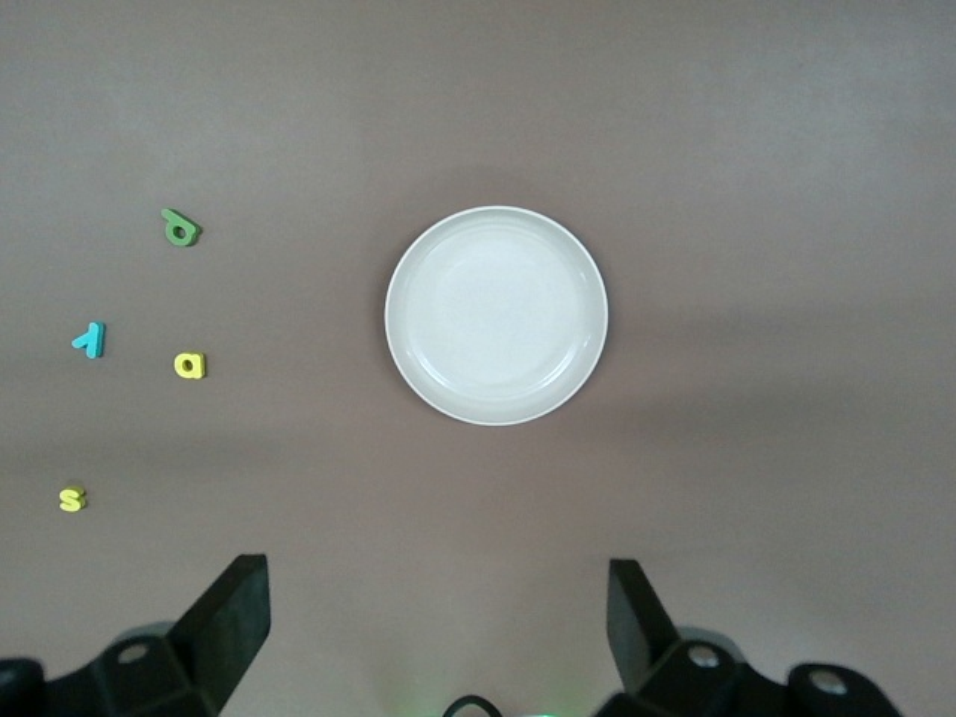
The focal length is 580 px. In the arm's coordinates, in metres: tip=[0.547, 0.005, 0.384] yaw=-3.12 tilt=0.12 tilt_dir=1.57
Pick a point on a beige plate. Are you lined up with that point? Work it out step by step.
Beige plate: pixel (496, 315)
Going straight down, the gripper lands at: (466, 329)
Offset right in the picture ≈ 0.028 m
Offset up in the picture ≈ 0.011 m
Picture right, in the arm's axes = (cos(yaw), sin(yaw)) = (cos(-3.12), sin(-3.12)) = (-1.000, -0.022)
Picture up, in the arm's axes = (-sin(yaw), cos(yaw)) = (0.022, -1.000)
Move = offset right * picture right + offset up * picture up = 0.028 * (-1.000, -0.022) + 0.011 * (0.022, -1.000) = (-0.028, -0.012) m
Target = tip + move = (0.547, 0.005) + (-0.028, -0.012) = (0.519, -0.007) m
Distance to move = sqrt((-0.028)^2 + (-0.012)^2) = 0.030 m
Lined up (within 0.02 m)? 0.030 >= 0.02, so no
